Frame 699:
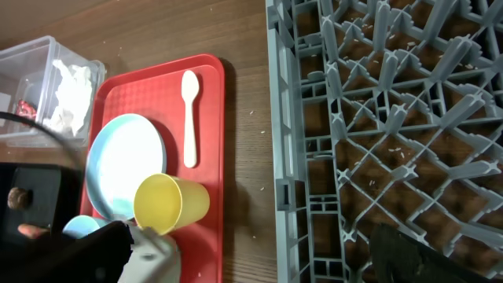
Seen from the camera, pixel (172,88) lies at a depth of 44.5 centimetres.
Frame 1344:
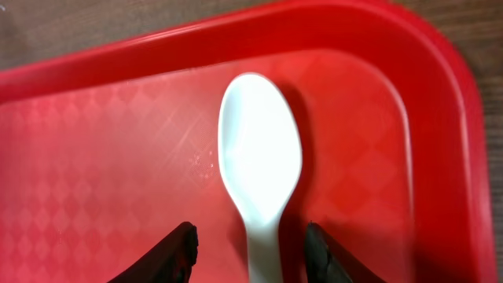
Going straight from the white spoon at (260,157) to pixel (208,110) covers 3.6 centimetres.
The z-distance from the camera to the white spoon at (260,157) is 9.8 centimetres.
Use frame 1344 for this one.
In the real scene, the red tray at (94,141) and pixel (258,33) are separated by 10.9 centimetres, point to point.
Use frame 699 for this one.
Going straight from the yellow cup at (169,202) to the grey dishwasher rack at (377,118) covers 28.7 centimetres.
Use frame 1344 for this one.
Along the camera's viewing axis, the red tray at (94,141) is 14.2 centimetres out.
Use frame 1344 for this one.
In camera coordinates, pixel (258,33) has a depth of 10.0 centimetres.
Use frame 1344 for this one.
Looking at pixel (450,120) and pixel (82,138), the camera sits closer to pixel (450,120).
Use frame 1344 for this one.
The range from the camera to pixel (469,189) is 7.1 centimetres.
